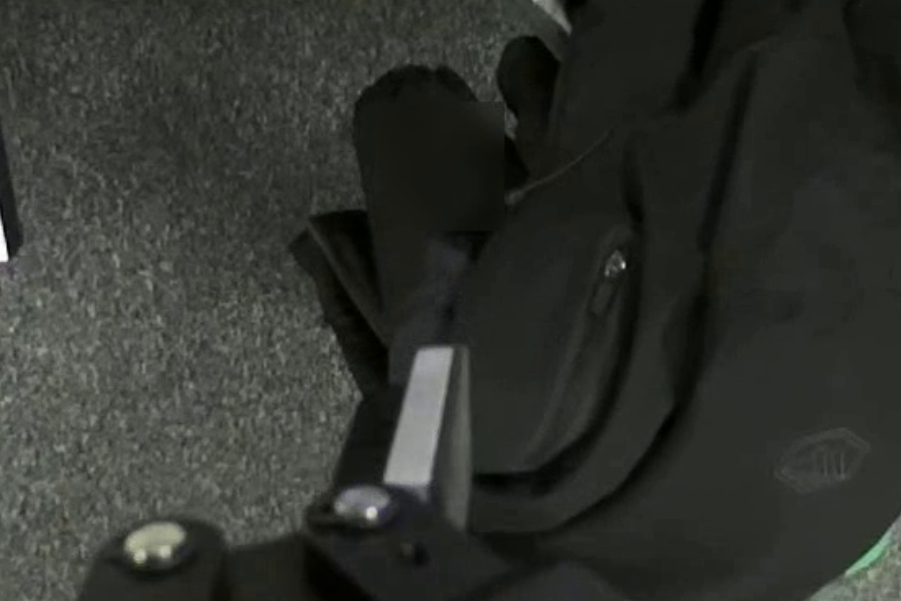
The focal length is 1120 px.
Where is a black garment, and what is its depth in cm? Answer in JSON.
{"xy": [777, 320], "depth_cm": 55.8}
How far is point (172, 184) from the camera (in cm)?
131.3
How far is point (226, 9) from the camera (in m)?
1.246
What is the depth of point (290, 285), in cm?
138.5
